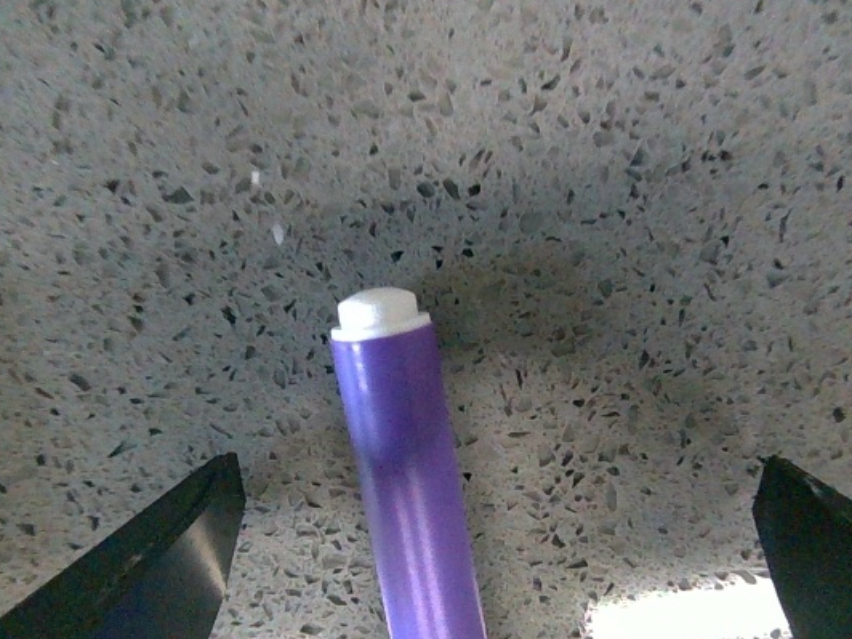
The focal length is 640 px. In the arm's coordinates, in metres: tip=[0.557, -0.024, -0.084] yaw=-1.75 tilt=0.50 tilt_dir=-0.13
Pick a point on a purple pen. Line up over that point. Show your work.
Purple pen: pixel (385, 341)
Spot straight below the gripper: (491, 476)
Gap right in the image: about -0.016 m
Gap up in the image: about 0.022 m
Image right, in the arm's axes = (cos(yaw), sin(yaw)) = (cos(-1.75), sin(-1.75)) = (-0.178, -0.984)
Image up, in the arm's axes = (-sin(yaw), cos(yaw)) = (0.984, -0.178)
Move = gap right * image right + gap up * image up = -0.016 * (-0.178, -0.984) + 0.022 * (0.984, -0.178) = (0.024, 0.012) m
New position = tip + move = (0.557, -0.024) + (0.024, 0.012) = (0.581, -0.012) m
Length of the move = sqrt(0.024^2 + 0.012^2) = 0.027 m
Lined up to begin with (within 0.02 m)? 0.027 >= 0.02, so no
